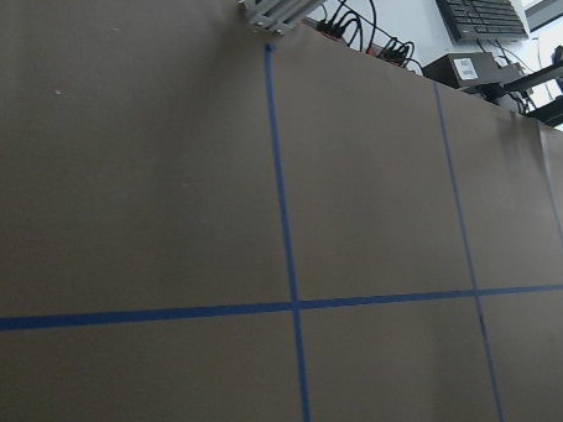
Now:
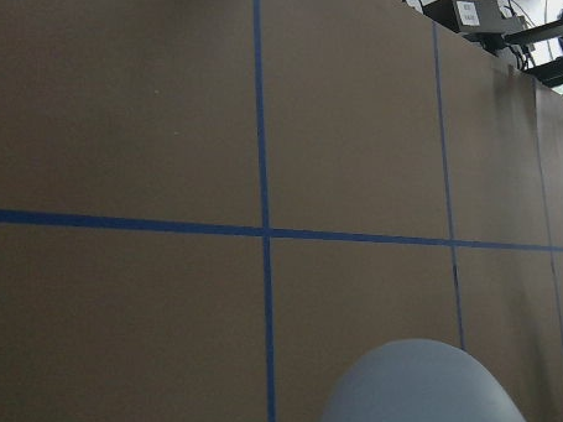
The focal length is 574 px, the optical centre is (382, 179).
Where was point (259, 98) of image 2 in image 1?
[280, 179]
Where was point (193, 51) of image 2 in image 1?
[217, 144]
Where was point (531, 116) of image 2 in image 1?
[538, 157]
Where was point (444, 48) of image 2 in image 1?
[447, 105]
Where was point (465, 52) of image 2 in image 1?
[468, 105]
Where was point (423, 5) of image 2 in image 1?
[422, 67]
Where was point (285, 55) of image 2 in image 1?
[299, 135]
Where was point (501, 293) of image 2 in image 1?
[530, 337]
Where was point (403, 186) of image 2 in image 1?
[423, 243]
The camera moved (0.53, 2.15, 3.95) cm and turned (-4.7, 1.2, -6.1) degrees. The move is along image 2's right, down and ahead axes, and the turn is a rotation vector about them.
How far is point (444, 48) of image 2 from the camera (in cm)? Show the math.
In image 1: (447, 105)
Lens distortion: small
Without the rotation = (447, 105) rotated by (4.7, -1.2, 6.1) degrees = (446, 64)
Shift in y = 64 - 48 = 16 px
Pixels from centre = 64 - 179 = -115 px
Depth = (focal length × move down - pixels from centre × move ahead) / shift = (574 × 2.15 - (-115) × 3.95) / 16 = (1234.1 - (-454.25)) / 16 = 1688.35 / 16 = 105.5 cm
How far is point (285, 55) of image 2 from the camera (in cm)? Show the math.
In image 1: (299, 135)
Lens distortion: small
Without the rotation = (299, 135) rotated by (4.7, -1.2, 6.1) degrees = (294, 78)
Shift in y = 78 - 55 = 23 px
Pixels from centre = 78 - 179 = -101 px
Depth = (focal length × move down - pixels from centre × move ahead) / shift = (574 × 2.15 - (-101) × 3.95) / 23 = (1234.1 - (-398.95)) / 23 = 1633.05 / 23 = 71.0 cm
